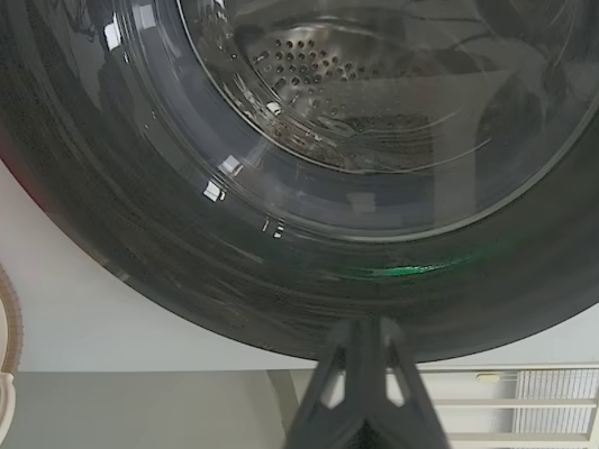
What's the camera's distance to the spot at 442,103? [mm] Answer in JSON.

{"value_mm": 430}

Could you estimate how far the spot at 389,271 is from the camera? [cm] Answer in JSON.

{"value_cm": 45}

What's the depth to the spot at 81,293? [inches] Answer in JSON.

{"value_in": 20}

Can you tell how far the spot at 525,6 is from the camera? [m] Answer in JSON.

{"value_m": 0.38}

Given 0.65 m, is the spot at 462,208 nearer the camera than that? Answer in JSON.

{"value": true}

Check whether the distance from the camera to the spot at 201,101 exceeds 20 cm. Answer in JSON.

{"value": true}

